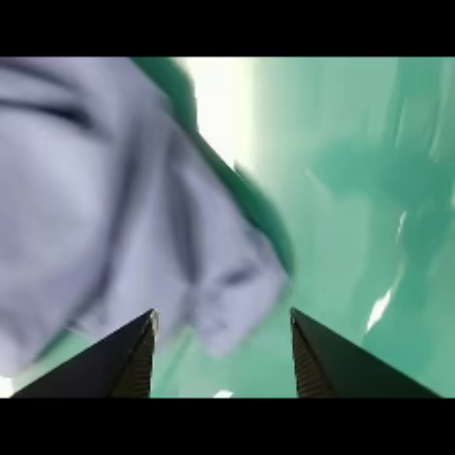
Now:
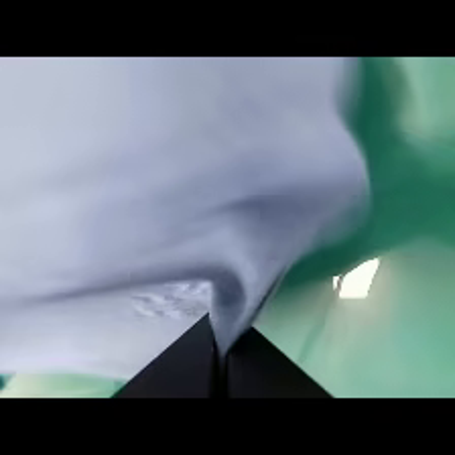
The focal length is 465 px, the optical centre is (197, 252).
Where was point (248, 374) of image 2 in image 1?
on the gripper
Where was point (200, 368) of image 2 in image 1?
on the gripper
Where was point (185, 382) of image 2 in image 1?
on the gripper
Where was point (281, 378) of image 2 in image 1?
on the gripper
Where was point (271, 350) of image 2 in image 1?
on the gripper
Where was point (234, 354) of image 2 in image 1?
on the gripper
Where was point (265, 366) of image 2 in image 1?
on the gripper
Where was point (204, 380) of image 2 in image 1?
on the gripper
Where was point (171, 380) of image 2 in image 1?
on the gripper
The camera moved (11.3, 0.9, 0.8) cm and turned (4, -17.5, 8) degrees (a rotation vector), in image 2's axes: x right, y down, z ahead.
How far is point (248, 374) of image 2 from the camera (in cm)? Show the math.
In image 1: it moves with the camera, so can't triangulate
Depth by eye ≈ 11.4 cm
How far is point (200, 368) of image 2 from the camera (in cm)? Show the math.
In image 1: it moves with the camera, so can't triangulate
Depth by eye ≈ 11.8 cm
